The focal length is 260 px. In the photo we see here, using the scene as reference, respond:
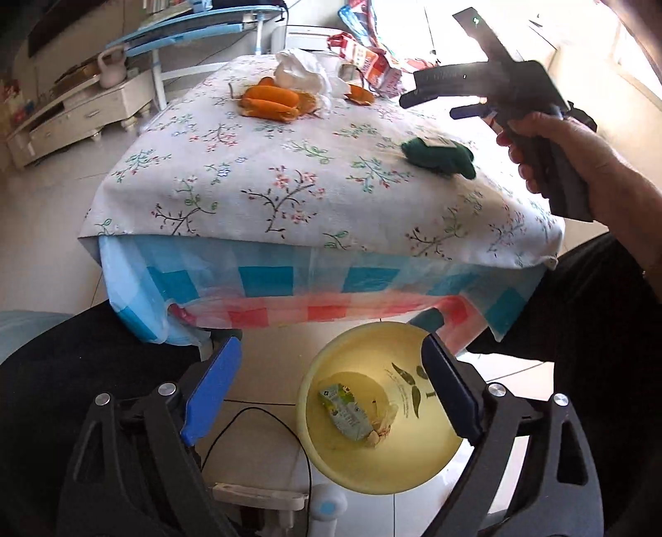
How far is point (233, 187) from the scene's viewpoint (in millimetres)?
158

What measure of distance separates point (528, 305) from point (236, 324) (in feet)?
1.31

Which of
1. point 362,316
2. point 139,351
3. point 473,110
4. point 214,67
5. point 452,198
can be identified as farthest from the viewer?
point 214,67

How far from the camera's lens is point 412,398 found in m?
0.39

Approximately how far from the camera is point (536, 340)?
23.7cm

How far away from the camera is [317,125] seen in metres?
0.22

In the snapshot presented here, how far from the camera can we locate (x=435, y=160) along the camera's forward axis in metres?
0.18

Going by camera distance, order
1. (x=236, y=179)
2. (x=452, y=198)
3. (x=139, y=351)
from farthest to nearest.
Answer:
(x=139, y=351) > (x=452, y=198) > (x=236, y=179)

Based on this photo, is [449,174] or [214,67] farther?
[214,67]

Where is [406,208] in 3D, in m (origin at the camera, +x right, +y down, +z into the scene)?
(0.055, -0.043, 0.175)

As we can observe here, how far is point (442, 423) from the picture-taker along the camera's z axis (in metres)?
0.30

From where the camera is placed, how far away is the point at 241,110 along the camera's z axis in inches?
8.90

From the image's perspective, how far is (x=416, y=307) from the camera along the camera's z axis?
37.6 centimetres

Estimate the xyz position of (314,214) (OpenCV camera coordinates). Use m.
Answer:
(-0.010, -0.037, 0.172)

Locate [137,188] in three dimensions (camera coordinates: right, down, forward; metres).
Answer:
(-0.149, -0.062, 0.149)

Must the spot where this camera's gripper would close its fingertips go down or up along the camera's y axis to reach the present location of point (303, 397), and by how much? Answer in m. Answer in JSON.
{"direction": "down", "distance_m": 0.101}

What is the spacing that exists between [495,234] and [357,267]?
0.14 metres

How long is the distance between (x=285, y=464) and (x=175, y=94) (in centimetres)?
183.8

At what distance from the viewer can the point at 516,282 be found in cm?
25.2

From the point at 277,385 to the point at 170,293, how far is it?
313mm

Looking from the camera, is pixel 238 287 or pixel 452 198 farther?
pixel 238 287

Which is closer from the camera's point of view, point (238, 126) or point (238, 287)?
point (238, 126)

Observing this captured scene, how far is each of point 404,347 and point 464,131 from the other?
12.77 inches

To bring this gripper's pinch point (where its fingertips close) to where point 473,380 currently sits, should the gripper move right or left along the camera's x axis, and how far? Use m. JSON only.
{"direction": "right", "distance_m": 0.050}

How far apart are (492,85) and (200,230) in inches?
10.06

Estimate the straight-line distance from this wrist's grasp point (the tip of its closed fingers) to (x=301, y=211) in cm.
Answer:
8.6

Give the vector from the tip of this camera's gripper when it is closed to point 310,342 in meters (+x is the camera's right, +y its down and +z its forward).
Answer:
(-0.039, 0.123, 0.400)
